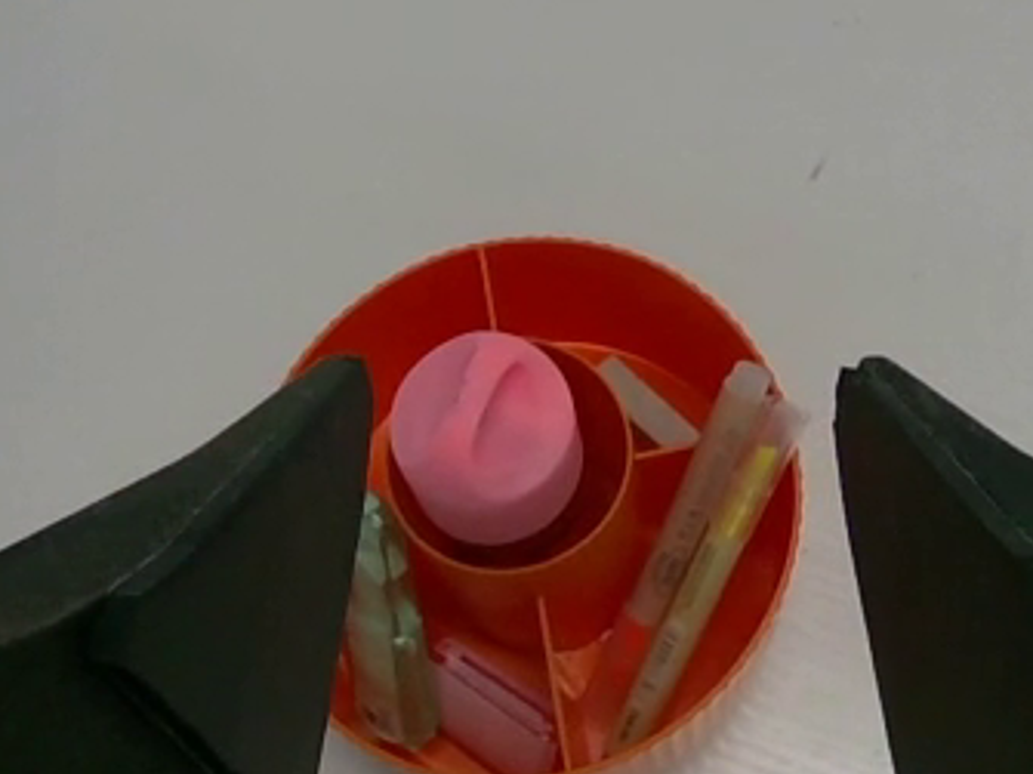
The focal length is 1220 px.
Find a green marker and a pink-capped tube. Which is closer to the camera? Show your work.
Green marker: pixel (386, 627), depth ~ 32.0 cm
Pink-capped tube: pixel (485, 436), depth ~ 26.4 cm
Depths: 26.4 < 32.0
Closer: pink-capped tube
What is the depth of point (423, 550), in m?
0.291
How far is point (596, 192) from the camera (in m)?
0.477
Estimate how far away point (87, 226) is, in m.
0.481
